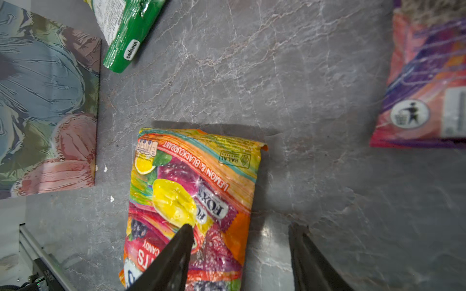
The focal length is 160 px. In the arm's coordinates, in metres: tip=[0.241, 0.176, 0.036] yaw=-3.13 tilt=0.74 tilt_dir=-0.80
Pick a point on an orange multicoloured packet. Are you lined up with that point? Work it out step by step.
Orange multicoloured packet: pixel (195, 171)
Going straight down, the gripper lands at: (244, 227)
Offset right in the picture ≈ -0.032 m
Offset up in the picture ≈ 0.031 m
Picture right, in the arm's axes = (cos(yaw), sin(yaw)) = (cos(-3.13), sin(-3.13)) = (-1.000, -0.012)
Picture up, in the arm's axes = (-sin(yaw), cos(yaw)) = (0.012, -1.000)
Move = offset right × picture right + offset up × picture up = -0.032 × (-1.000, -0.012) + 0.031 × (0.012, -1.000) = (0.032, -0.031) m
Goal = tip + move = (0.241, 0.176) + (0.032, -0.031) = (0.273, 0.145) m
Distance to move = √(0.032² + (-0.031)²) = 0.045 m
Lined up (within 0.02 m)? 0.045 ≥ 0.02, so no
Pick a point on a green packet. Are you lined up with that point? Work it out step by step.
Green packet: pixel (125, 18)
Going straight down, the gripper lands at: (244, 227)
Offset right in the picture ≈ -0.121 m
Offset up in the picture ≈ 0.161 m
Picture right, in the arm's axes = (cos(yaw), sin(yaw)) = (cos(-3.13), sin(-3.13)) = (-1.000, -0.012)
Picture up, in the arm's axes = (-sin(yaw), cos(yaw)) = (0.012, -1.000)
Move = offset right × picture right + offset up × picture up = -0.121 × (-1.000, -0.012) + 0.161 × (0.012, -1.000) = (0.123, -0.160) m
Goal = tip + move = (0.241, 0.176) + (0.123, -0.160) = (0.364, 0.016) m
Distance to move = √(0.123² + (-0.160)²) = 0.202 m
Lined up (within 0.02 m)? 0.202 ≥ 0.02, so no
